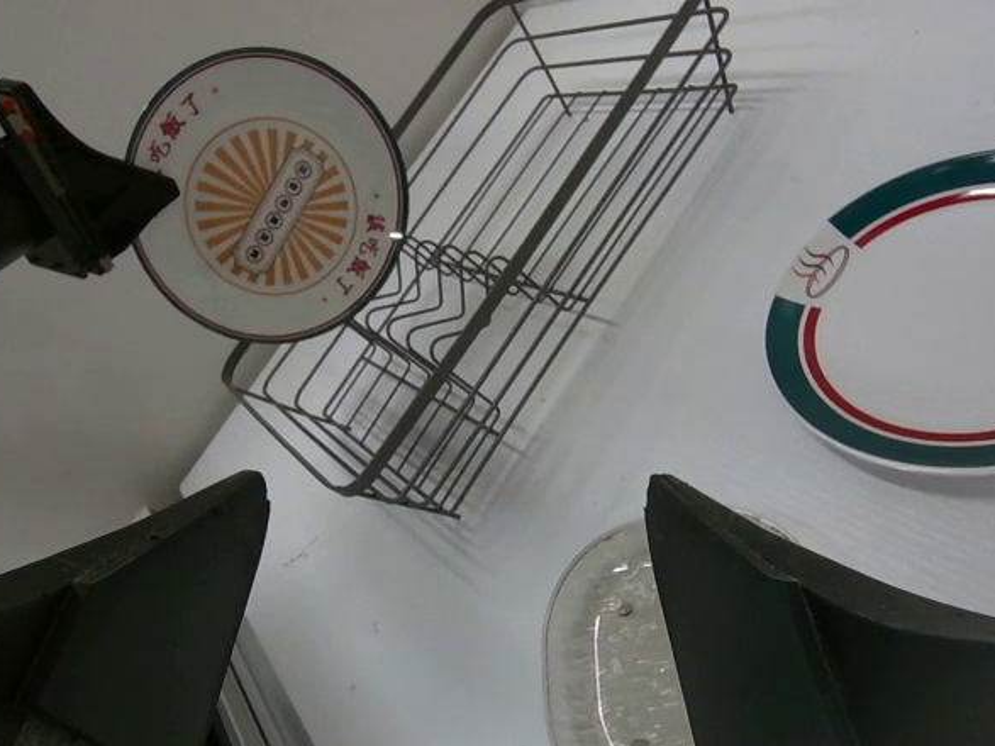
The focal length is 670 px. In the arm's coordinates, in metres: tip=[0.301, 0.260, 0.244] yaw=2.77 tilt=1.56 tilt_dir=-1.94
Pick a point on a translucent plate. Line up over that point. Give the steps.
Translucent plate: pixel (617, 712)
Spot straight below the gripper: (775, 707)
Offset right in the picture ≈ -0.075 m
Offset up in the picture ≈ 0.008 m
Picture right, in the arm's axes = (cos(yaw), sin(yaw)) = (cos(2.77), sin(2.77)) = (-0.932, 0.363)
Picture up, in the arm's axes = (-sin(yaw), cos(yaw)) = (-0.363, -0.932)
Move = offset right × picture right + offset up × picture up = -0.075 × (-0.932, 0.363) + 0.008 × (-0.363, -0.932) = (0.067, -0.035) m
Target = tip + move = (0.301, 0.260) + (0.067, -0.035) = (0.368, 0.225) m
Distance to move = √(0.067² + (-0.035)²) = 0.076 m
Lined up before the move (within 0.02 m)? 0.076 ≥ 0.02, so no
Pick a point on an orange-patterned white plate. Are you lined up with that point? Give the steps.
Orange-patterned white plate: pixel (273, 246)
Spot straight below the gripper: (775, 707)
Offset right in the picture ≈ -0.211 m
Offset up in the picture ≈ 0.298 m
Picture right, in the arm's axes = (cos(yaw), sin(yaw)) = (cos(2.77), sin(2.77)) = (-0.932, 0.363)
Picture up, in the arm's axes = (-sin(yaw), cos(yaw)) = (-0.363, -0.932)
Move = offset right × picture right + offset up × picture up = -0.211 × (-0.932, 0.363) + 0.298 × (-0.363, -0.932) = (0.088, -0.354) m
Target = tip + move = (0.301, 0.260) + (0.088, -0.354) = (0.389, -0.094) m
Distance to move = √(0.088² + (-0.354)²) = 0.365 m
Lined up (within 0.02 m)? 0.365 ≥ 0.02, so no
